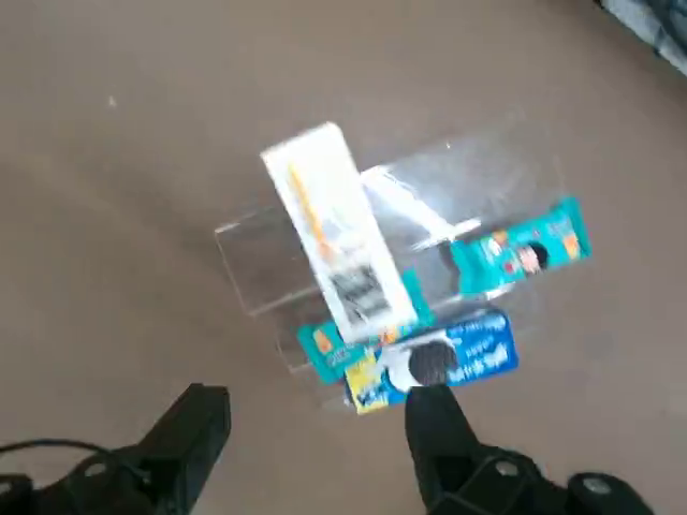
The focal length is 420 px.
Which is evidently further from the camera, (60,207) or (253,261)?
(60,207)

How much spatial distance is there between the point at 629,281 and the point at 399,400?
32.8 cm

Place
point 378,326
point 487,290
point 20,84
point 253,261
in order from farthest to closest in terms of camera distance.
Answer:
point 20,84
point 487,290
point 253,261
point 378,326

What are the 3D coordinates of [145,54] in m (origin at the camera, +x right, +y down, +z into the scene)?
(-0.228, -0.235, 0.465)

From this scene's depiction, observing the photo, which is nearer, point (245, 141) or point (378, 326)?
point (378, 326)

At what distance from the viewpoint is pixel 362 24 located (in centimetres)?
46.6

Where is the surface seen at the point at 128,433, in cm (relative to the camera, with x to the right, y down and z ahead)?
(-27.5, 21.7, 51.8)

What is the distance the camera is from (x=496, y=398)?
52.4 cm

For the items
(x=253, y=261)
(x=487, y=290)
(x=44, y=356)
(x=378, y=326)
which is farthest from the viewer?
(x=44, y=356)

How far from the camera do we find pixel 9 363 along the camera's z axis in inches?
19.85

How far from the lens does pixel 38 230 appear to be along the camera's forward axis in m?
0.486

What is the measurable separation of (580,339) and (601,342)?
28mm

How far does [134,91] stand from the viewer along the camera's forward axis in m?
0.470

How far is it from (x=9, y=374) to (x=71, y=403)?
0.082 metres

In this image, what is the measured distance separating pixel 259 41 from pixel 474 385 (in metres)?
0.485

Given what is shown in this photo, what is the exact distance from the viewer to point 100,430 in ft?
1.696

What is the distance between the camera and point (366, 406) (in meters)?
0.430

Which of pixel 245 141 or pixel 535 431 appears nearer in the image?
pixel 245 141

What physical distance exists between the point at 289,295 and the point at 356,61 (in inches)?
11.16

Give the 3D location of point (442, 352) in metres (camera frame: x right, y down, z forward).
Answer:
(0.098, 0.093, 0.426)

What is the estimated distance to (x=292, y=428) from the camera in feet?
1.714

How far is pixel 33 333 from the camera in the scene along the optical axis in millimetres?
501

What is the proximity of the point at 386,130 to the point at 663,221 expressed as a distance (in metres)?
0.357
